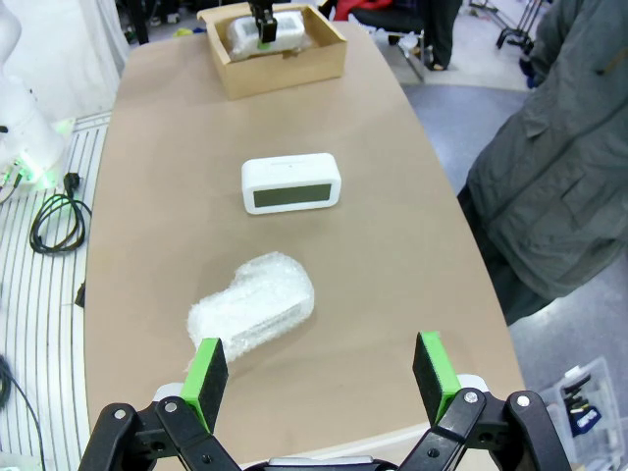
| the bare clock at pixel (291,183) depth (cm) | 47.0 |
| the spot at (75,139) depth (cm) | 74.9 |
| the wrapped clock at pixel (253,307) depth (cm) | 37.7 |
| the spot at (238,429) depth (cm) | 38.4 |
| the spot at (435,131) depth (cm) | 189.4 |
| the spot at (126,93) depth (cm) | 63.8 |
